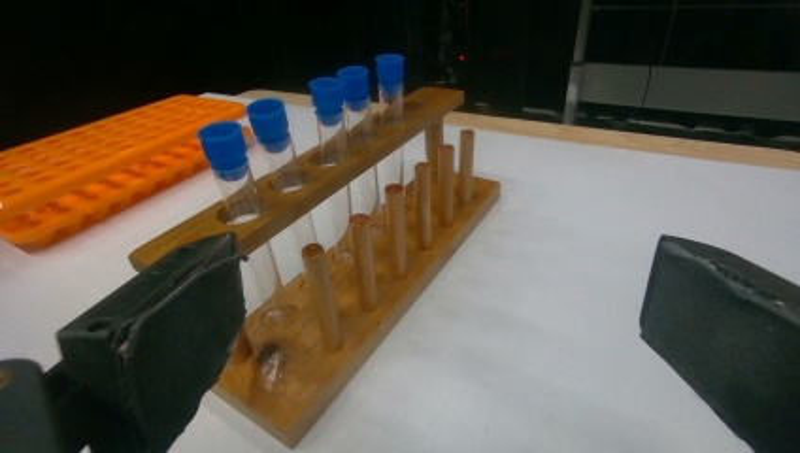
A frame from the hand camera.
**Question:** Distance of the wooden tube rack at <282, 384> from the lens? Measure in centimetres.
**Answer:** Close to 19 centimetres.

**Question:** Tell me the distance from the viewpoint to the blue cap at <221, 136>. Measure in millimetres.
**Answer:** Estimated at 161 millimetres.

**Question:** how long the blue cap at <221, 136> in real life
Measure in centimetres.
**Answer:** Maybe 2 centimetres.

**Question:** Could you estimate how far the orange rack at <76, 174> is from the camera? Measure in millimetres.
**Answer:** 328 millimetres or so.

